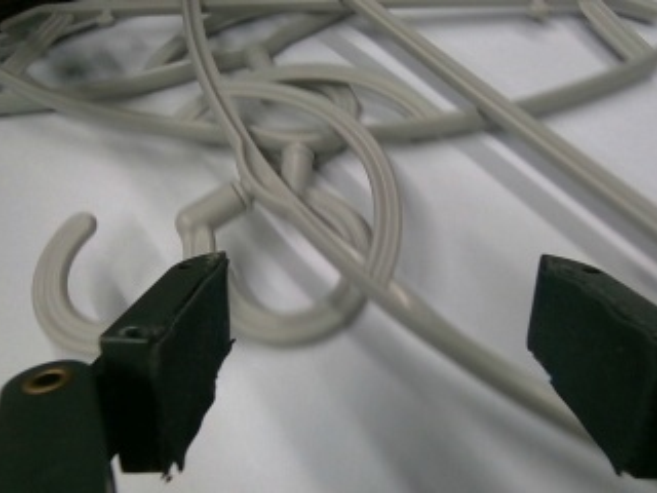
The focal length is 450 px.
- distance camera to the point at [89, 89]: 23.9 centimetres
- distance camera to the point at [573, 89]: 19.5 centimetres
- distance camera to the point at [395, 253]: 17.3 centimetres
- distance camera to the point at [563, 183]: 18.0 centimetres
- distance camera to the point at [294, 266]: 17.7 centimetres
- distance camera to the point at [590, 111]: 19.7 centimetres
